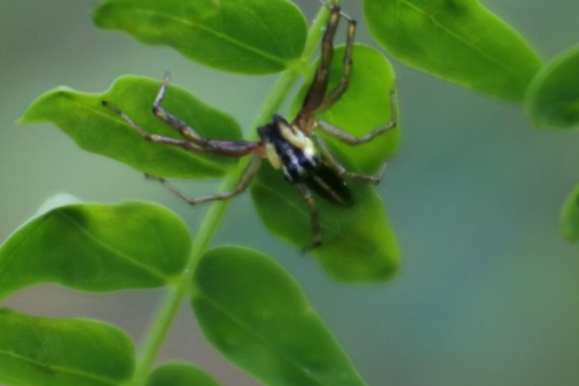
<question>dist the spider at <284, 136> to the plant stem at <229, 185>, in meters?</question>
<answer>0.006 m</answer>
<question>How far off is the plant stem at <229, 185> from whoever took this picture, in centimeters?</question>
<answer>10.5 cm</answer>
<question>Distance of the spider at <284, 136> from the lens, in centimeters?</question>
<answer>10.7 cm</answer>
